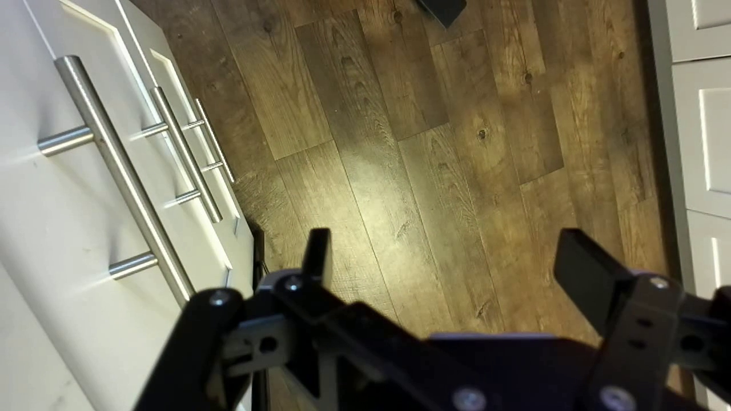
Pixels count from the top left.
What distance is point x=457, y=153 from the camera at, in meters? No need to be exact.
approximately 1.11 meters
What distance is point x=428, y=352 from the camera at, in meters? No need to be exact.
approximately 0.08 meters
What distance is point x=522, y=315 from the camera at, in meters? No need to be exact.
approximately 1.28 meters
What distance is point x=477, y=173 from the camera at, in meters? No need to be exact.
approximately 1.14 meters
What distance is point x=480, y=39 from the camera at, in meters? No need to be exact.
approximately 1.05 meters
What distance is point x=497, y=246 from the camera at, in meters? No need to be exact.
approximately 1.20 meters
